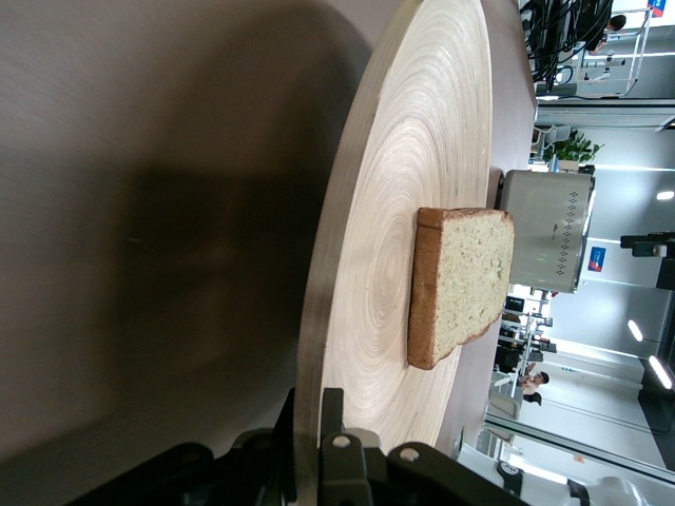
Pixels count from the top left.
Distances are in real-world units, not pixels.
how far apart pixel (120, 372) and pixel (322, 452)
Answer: approx 0.071m
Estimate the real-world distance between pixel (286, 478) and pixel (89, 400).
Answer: Best guess: 0.065m.
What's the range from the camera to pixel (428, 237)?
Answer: Close to 0.269m.
